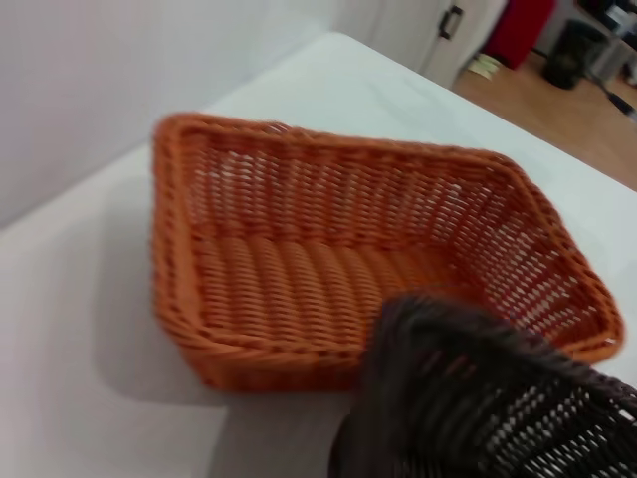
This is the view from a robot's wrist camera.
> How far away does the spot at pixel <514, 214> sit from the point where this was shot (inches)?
22.7 inches
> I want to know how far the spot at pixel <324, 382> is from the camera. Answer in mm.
437 millimetres
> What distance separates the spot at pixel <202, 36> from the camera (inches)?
23.5 inches
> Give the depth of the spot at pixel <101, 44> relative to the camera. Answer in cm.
45.7 centimetres
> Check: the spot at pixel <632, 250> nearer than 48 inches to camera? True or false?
true
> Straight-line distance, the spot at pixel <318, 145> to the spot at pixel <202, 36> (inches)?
6.7 inches
